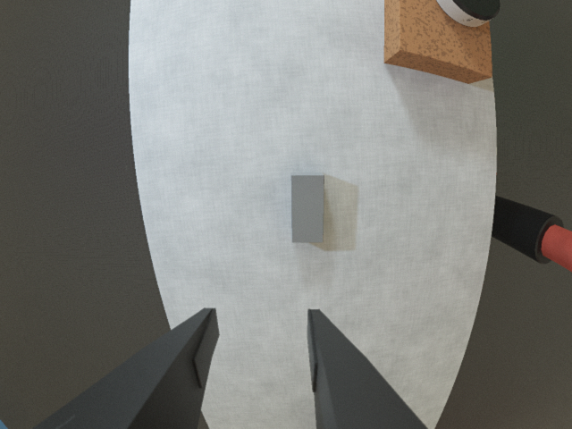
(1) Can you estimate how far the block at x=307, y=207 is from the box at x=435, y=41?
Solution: 25 cm
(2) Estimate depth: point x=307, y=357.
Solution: 42 cm
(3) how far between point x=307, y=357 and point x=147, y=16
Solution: 56 cm
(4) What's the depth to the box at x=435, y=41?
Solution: 25 cm
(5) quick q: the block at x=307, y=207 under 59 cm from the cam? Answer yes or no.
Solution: yes
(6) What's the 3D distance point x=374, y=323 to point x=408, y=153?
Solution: 25 cm
